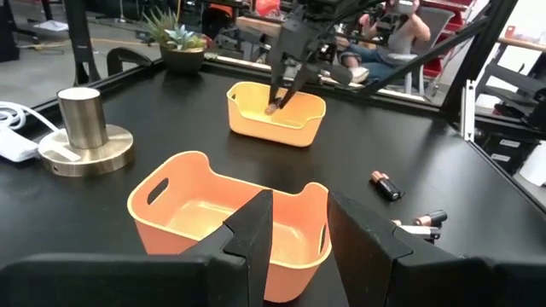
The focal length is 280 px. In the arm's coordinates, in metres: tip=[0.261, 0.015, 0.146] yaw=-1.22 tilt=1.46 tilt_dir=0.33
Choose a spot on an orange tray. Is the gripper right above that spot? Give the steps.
Orange tray: pixel (196, 212)
Spot straight below the gripper: below the image
Error right in the image ≈ -0.075 m
Error up in the image ≈ 0.138 m
Image right, in the arm's axes = (cos(yaw), sin(yaw)) = (cos(-1.22), sin(-1.22)) = (0.344, -0.939)
Image up, in the arm's axes = (-sin(yaw), cos(yaw)) = (0.939, 0.344)
Move = error right · image right + error up · image up = -0.075 · (0.344, -0.939) + 0.138 · (0.939, 0.344) = (0.104, 0.118) m
Goal = tip + move = (0.261, 0.015) + (0.104, 0.118) = (0.365, 0.133) m
Distance to move = √(0.104² + 0.118²) = 0.157 m
Lined up (within 0.02 m)? 0.157 ≥ 0.02, so no
